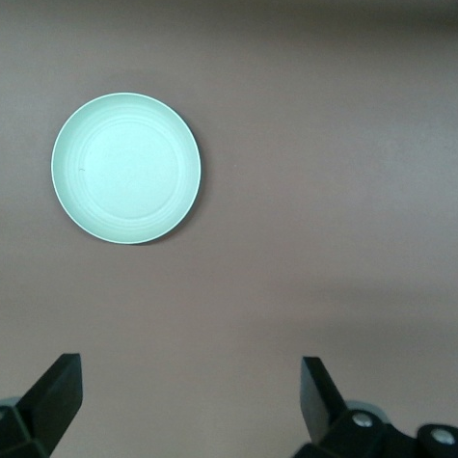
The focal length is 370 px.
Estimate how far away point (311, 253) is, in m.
0.60
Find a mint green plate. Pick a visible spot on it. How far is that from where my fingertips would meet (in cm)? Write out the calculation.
Where the fingertips would meet: pixel (194, 363), depth ≈ 16.4 cm
Mint green plate: pixel (126, 168), depth ≈ 58.4 cm
Forward = object depth - fingertip depth = 58.4 - 16.4 = 42.0 cm
Right of the fingertips ≈ -13.4 cm
Down from the fingertips ≈ -15.3 cm
Straight-line distance = √(forward² + right² + down²) = √(42.0² + (-13.4)² + (-15.3)²) = 46.7 cm
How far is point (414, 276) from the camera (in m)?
0.60
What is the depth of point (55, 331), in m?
0.61
